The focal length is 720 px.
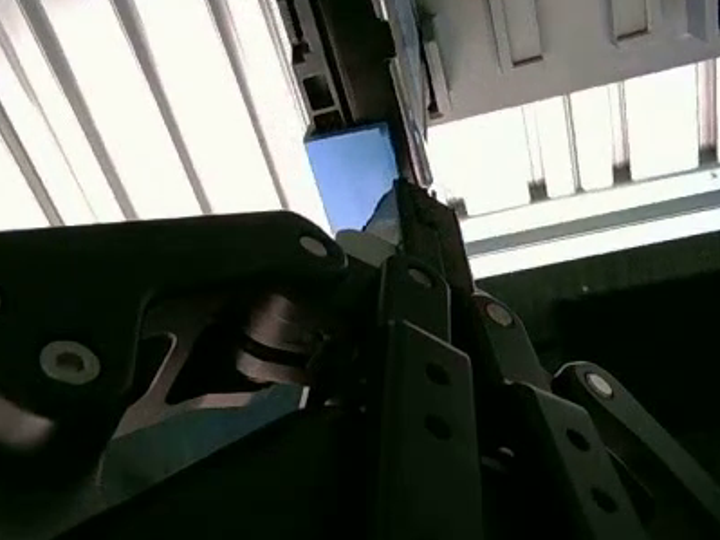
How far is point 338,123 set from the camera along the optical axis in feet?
0.559

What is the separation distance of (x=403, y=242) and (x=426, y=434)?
0.063 m

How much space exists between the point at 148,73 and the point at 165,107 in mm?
17

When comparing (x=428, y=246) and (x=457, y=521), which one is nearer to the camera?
(x=457, y=521)

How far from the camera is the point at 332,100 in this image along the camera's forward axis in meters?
0.168

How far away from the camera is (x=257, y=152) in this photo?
34.2 centimetres

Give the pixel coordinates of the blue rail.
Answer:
(358, 176)

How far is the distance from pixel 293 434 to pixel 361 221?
0.100 meters

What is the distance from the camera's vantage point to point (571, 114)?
0.325 meters

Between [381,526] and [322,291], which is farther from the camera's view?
[322,291]

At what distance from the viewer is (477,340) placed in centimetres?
12.0

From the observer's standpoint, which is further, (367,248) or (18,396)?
(367,248)

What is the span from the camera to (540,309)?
1.349 meters

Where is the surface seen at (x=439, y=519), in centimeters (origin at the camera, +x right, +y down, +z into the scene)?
(0.8, 2.5, 7.3)

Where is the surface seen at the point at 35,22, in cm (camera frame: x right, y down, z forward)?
(-14.2, -10.8, 31.3)

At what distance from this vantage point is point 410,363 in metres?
0.094

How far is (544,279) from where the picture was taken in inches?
51.80

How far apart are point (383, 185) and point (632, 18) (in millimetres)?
173
